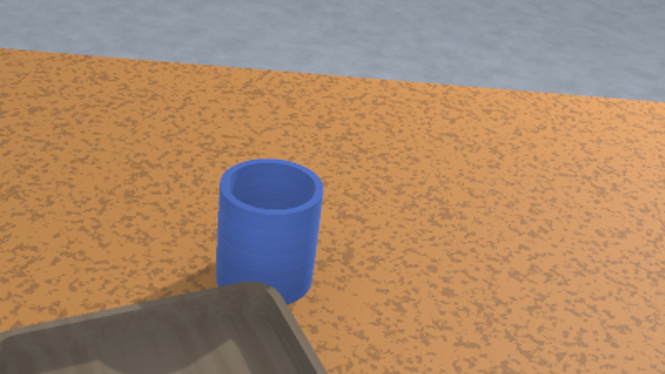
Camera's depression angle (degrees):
32
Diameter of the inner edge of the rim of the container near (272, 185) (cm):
4.2
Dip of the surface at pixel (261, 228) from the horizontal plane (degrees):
90
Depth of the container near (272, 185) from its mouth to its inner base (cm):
5.2
